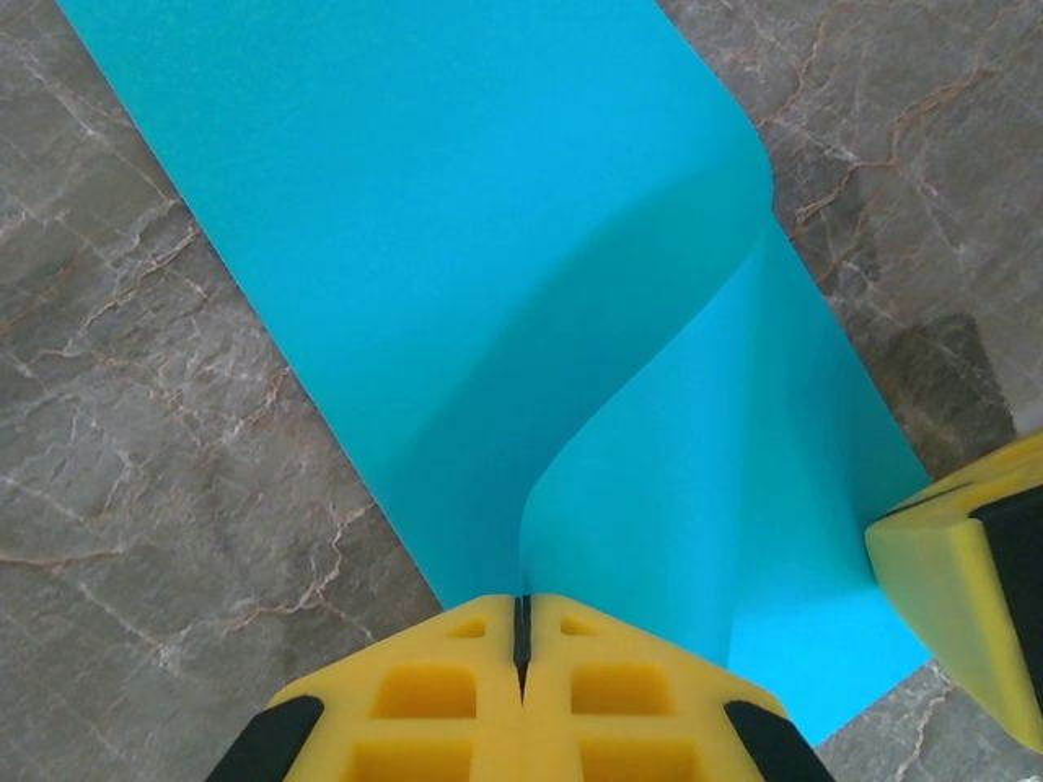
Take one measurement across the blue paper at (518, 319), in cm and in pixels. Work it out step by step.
Real span ~ 9.8 cm
Endpoints: (337, 435), (766, 162)
Span in pixels = sqrt((766 - 337)**2 + (435 - 162)**2) = 508 px
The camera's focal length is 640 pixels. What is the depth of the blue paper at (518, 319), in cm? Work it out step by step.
Depth = focal length * real span / span in pixels = 640 * 9.8 / 508 = 12.3 cm
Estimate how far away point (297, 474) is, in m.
0.11
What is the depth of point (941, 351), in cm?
13.0
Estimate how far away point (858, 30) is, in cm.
13.0
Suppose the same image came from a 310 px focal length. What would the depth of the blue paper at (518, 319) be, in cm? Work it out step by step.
Depth = focal length * real span / span in pixels = 310 * 9.8 / 508 = 6.0 cm
